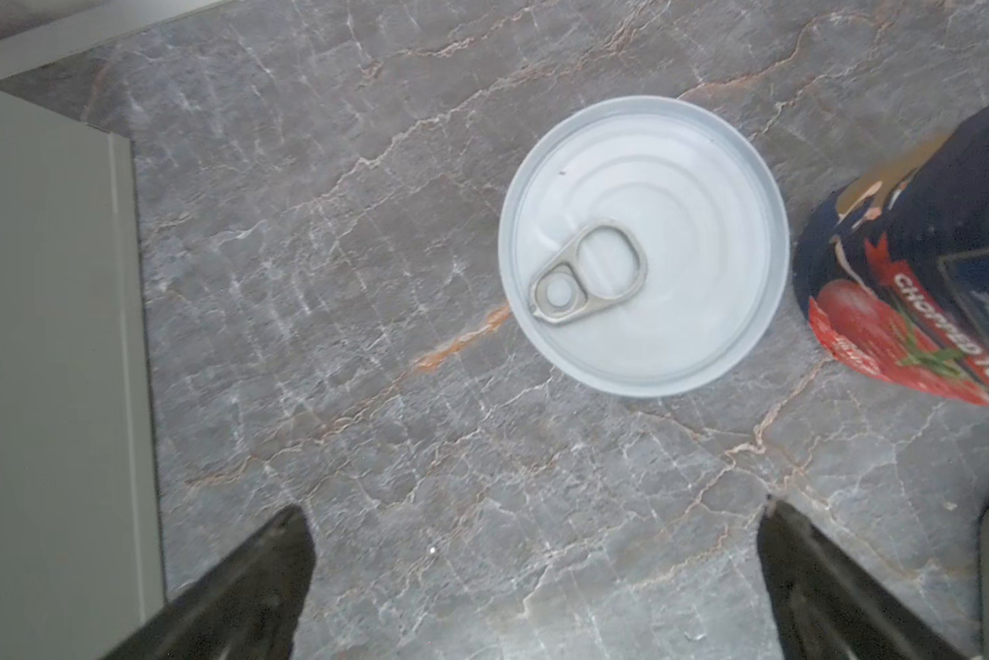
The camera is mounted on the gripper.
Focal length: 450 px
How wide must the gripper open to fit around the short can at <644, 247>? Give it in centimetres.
8.0
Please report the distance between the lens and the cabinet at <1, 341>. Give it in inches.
6.1
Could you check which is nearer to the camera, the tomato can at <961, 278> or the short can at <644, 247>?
tomato can
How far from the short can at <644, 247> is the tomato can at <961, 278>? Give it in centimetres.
6.8
